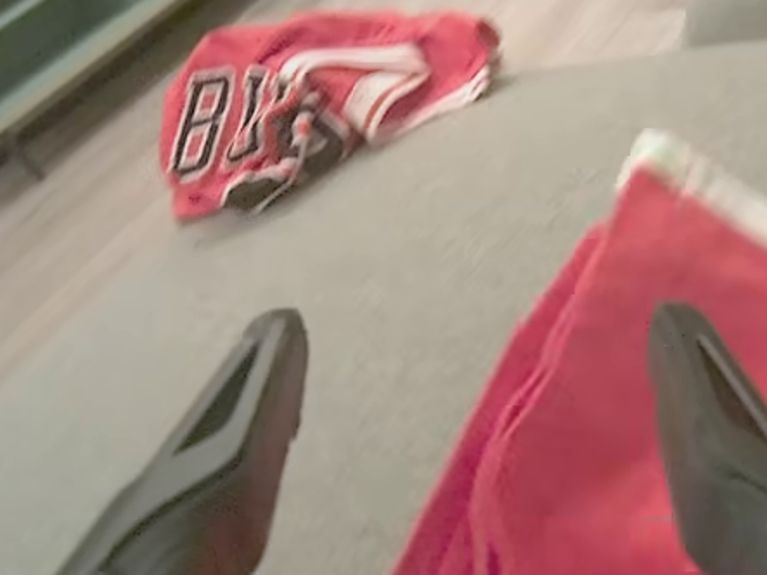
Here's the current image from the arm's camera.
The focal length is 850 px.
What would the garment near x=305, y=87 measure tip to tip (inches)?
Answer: Approximately 7.2 inches.
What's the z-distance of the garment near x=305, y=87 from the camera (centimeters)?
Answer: Approximately 46.2 centimeters.
